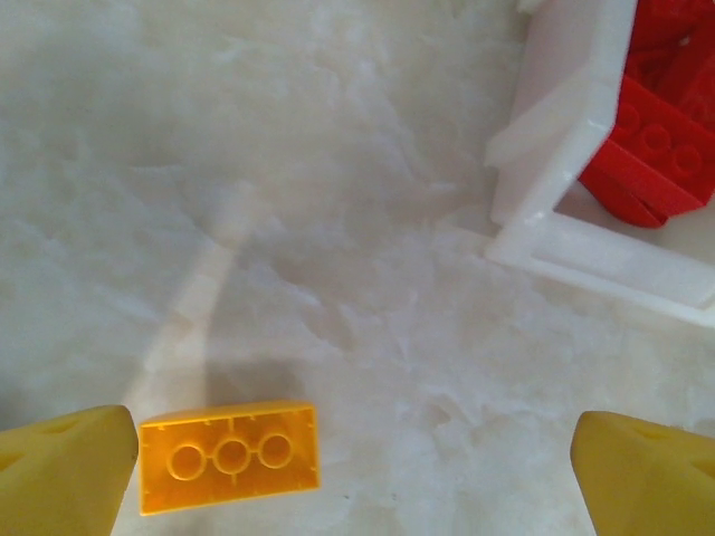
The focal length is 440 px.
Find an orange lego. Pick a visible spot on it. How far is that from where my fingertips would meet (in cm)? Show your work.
Where the fingertips would meet: pixel (353, 432), depth ~ 9.4 cm
Orange lego: pixel (231, 452), depth ~ 16.4 cm
Ahead = object depth - fingertip depth = 16.4 - 9.4 = 7.0 cm
Right of the fingertips ~ -4.5 cm
Down from the fingertips ~ 3.4 cm
Straight-line distance = sqrt(ahead**2 + right**2 + down**2) = sqrt(7.0**2 + (-4.5)**2 + 3.4**2) = 9.0 cm
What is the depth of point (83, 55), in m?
0.187
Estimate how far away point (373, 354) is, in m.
0.198
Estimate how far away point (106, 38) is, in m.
0.190
